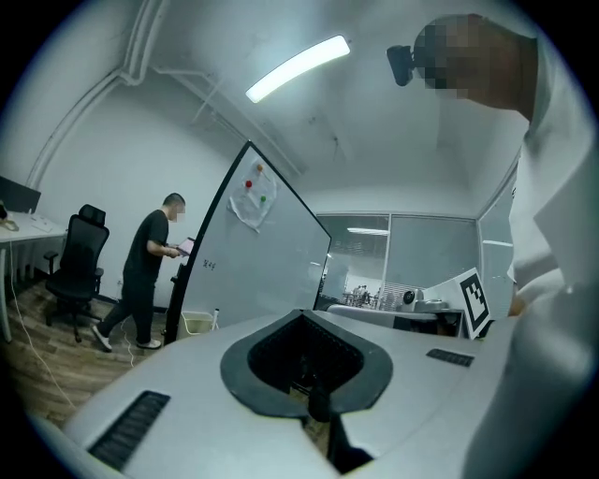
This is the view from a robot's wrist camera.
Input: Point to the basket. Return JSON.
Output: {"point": [197, 322]}
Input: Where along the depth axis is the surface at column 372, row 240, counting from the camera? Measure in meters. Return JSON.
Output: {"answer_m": 1.87}
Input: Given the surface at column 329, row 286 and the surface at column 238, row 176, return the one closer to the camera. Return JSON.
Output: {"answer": "surface at column 238, row 176"}
